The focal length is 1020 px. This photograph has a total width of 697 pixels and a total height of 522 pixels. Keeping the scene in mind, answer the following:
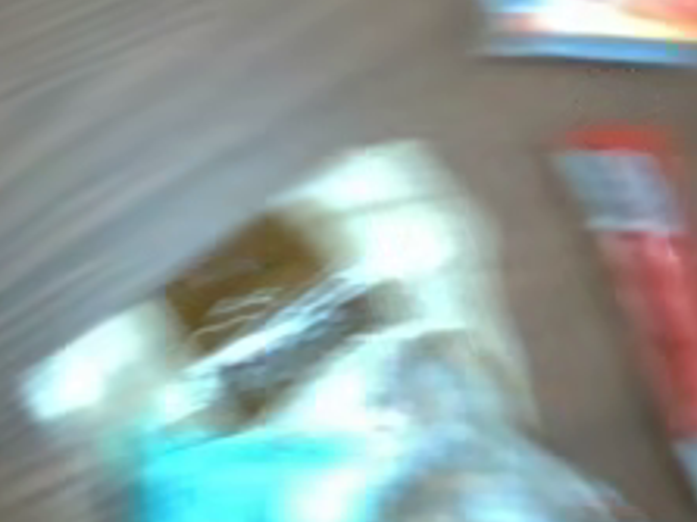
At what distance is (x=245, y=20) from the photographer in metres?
0.391

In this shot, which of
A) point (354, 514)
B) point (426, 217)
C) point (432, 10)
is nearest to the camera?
point (354, 514)

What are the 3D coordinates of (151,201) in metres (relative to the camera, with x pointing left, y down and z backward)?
(0.073, -0.022, -0.367)

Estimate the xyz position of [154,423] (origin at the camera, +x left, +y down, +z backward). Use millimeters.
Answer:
(67, 56, -340)

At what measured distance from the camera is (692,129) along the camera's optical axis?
430mm

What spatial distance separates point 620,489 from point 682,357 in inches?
2.11

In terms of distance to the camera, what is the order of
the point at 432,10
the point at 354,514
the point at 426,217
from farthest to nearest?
the point at 432,10 > the point at 426,217 > the point at 354,514

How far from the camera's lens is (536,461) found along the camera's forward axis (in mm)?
372

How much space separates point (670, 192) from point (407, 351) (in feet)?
0.440

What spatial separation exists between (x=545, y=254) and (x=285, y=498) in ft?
0.464

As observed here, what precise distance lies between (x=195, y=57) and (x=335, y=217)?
0.263 feet

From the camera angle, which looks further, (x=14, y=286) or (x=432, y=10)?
(x=432, y=10)

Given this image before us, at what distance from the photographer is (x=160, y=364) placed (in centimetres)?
35.0

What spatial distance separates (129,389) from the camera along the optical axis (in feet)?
1.138

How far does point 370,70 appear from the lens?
400mm

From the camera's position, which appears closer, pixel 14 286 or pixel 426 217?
pixel 14 286

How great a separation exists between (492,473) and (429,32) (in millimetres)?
170

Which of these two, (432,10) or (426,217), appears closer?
(426,217)

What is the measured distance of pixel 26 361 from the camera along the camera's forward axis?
343mm

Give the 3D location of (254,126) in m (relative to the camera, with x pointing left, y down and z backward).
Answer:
(0.036, -0.050, -0.383)

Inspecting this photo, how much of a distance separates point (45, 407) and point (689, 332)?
0.237 meters

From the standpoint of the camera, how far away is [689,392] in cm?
40.0

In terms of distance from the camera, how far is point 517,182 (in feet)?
1.332
